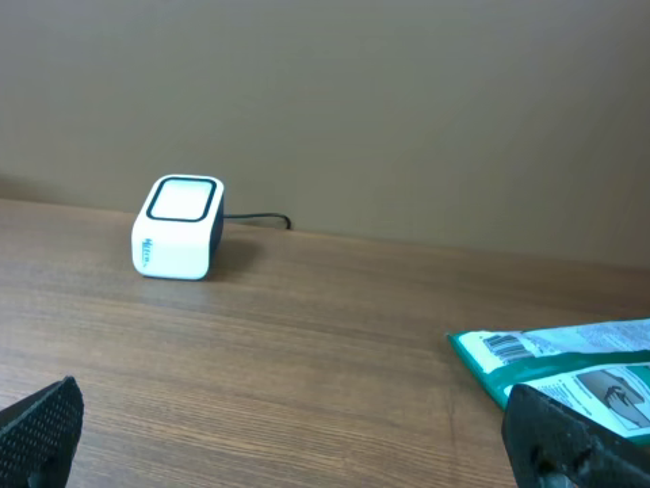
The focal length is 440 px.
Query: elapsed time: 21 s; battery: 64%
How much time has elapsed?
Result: 21 s
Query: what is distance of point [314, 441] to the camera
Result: 12.4 in
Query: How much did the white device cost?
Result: Can't tell from the photo.
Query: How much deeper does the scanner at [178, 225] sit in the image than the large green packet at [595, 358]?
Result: 3.3 in
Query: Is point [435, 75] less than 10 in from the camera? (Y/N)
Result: N
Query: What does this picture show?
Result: A white boxy device with a dark cable and a green and white packet sit on a brown wooden surface, with dark gripper fingers at the bottom corners.
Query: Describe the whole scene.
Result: A brown wood-grain surface stretches back to a plain greyish-beige wall. A small white device with a dark-framed square panel and a cable stands towards the back left, and a green and white packet with a barcode lies at the right. Two dark gripper fingers reach in from the bottom corners.
